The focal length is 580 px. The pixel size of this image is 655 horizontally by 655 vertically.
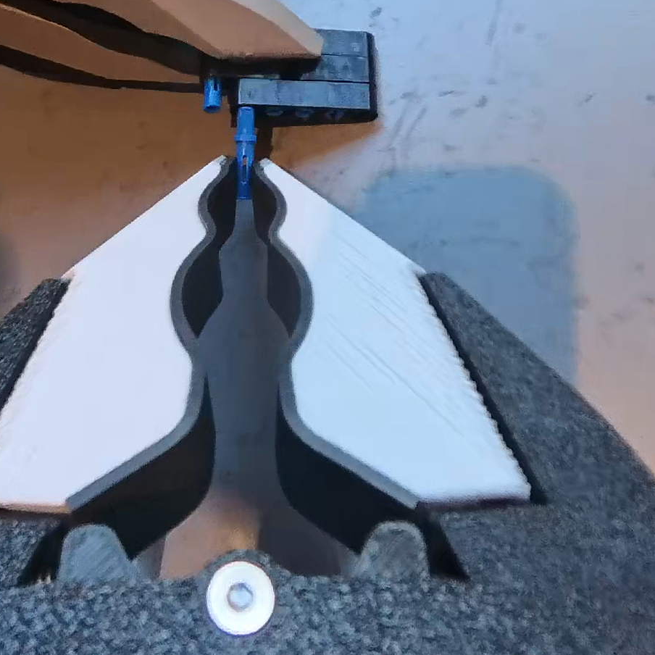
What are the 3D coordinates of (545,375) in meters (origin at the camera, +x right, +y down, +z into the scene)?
(0.029, 0.005, 0.087)

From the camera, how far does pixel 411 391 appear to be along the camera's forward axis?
3.20 inches

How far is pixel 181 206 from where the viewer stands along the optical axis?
4.31 inches

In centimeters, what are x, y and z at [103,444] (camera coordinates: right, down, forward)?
(-2.7, 1.3, 7.0)

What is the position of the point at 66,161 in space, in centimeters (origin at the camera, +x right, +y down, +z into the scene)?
(-8.8, -5.6, 17.9)

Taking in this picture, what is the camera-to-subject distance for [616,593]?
0.07m

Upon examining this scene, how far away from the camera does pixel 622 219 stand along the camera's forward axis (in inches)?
5.40

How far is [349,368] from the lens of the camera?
8.3 cm

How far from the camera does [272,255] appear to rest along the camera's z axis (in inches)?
4.12

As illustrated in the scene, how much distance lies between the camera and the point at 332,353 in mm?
85

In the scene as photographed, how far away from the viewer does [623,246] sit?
0.14 metres

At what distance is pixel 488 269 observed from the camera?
0.470ft
